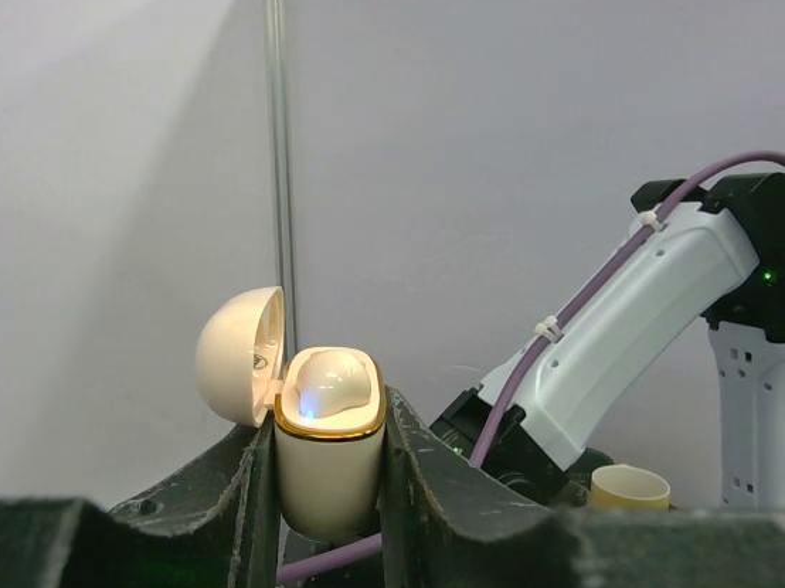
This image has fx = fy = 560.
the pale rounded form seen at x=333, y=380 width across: 0.6 in
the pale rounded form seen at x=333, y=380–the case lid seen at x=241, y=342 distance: 0.8 in
